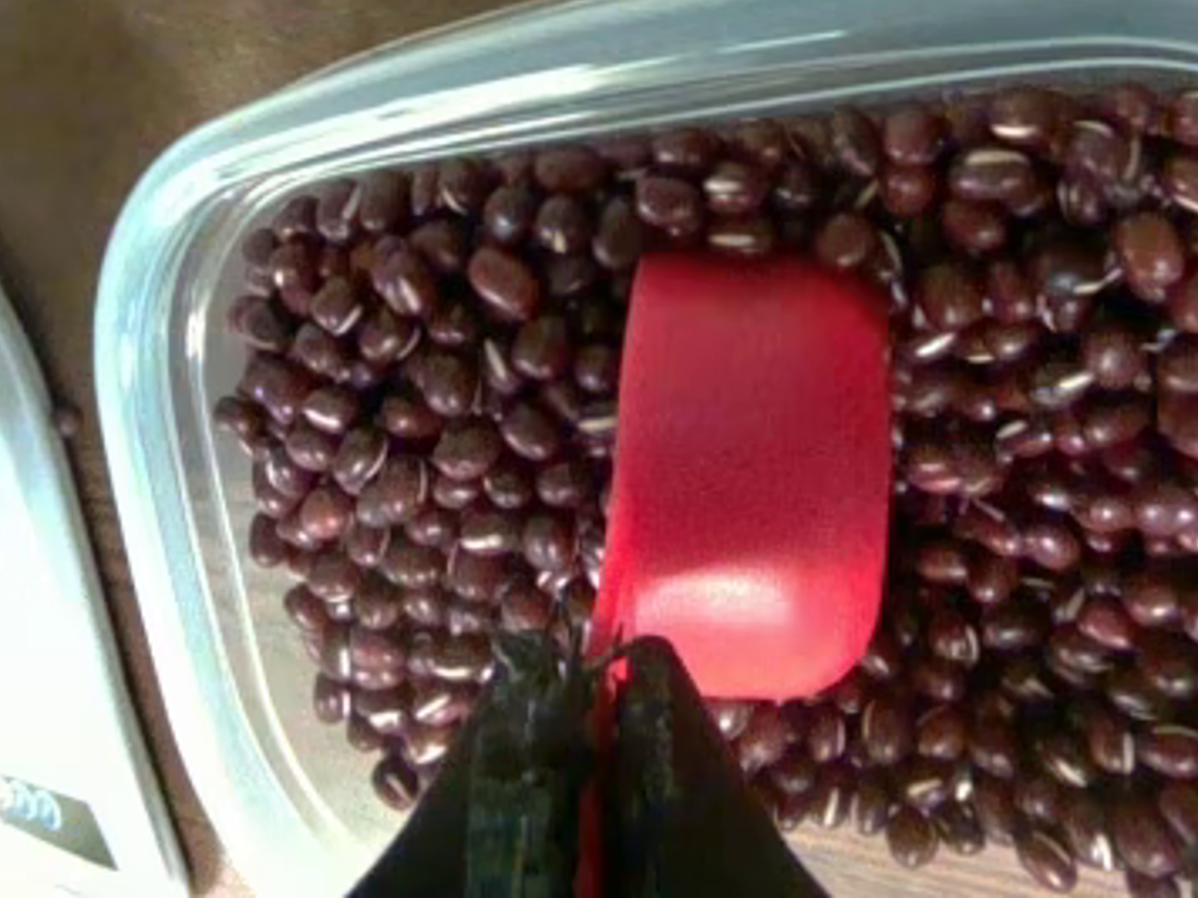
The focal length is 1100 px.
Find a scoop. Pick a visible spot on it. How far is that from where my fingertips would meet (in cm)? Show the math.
Where the fingertips would meet: at (607, 690), depth: about 9.5 cm
Scoop: at (748, 459), depth: about 11.0 cm
Ahead = object depth - fingertip depth = 11.0 - 9.5 = 1.5 cm
Right of the fingertips: about 1.4 cm
Down from the fingertips: about -1.8 cm
Straight-line distance = sqrt(ahead^2 + right^2 + down^2) = sqrt(1.5^2 + 1.4^2 + (-1.8)^2) = 2.7 cm
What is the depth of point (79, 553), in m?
0.286
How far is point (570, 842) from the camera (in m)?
0.068
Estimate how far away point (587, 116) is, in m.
0.113
